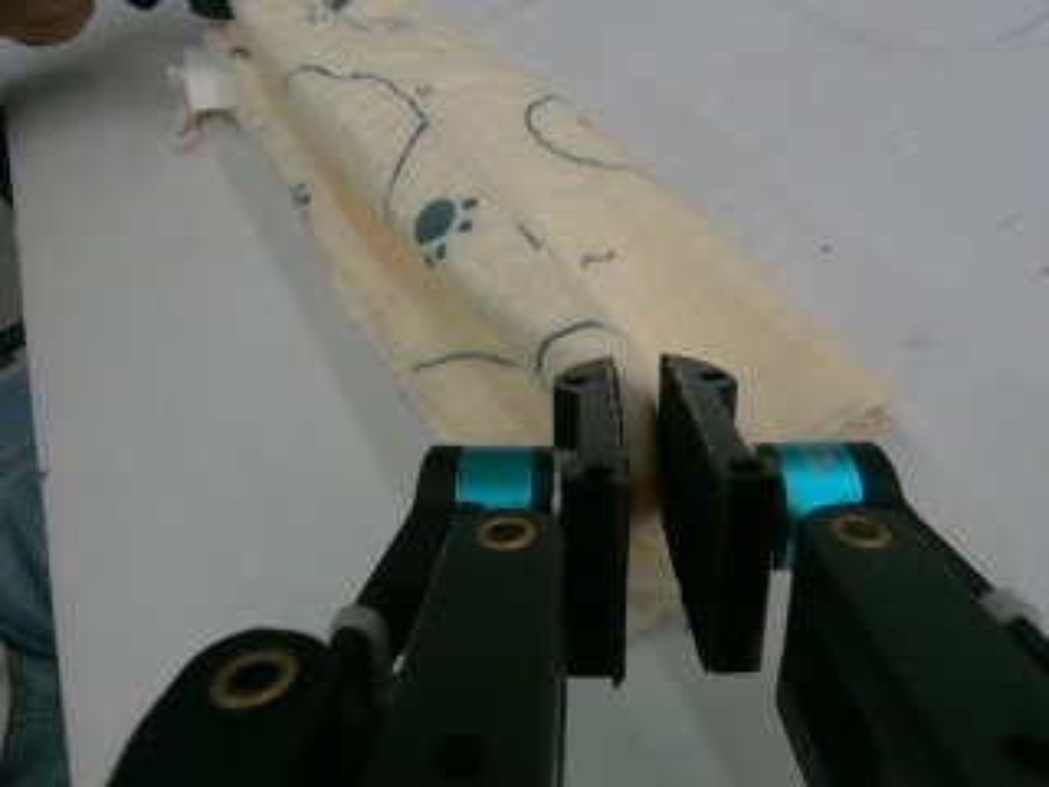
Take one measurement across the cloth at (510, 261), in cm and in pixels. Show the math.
True size ≈ 8.7 cm
Edge pixels: (397, 381), (618, 148)
Size in the image = √((618 − 397)² + (381 − 148)²) = 321 px
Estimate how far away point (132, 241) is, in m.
0.254
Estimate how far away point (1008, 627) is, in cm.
6.0
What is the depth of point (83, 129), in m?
0.319
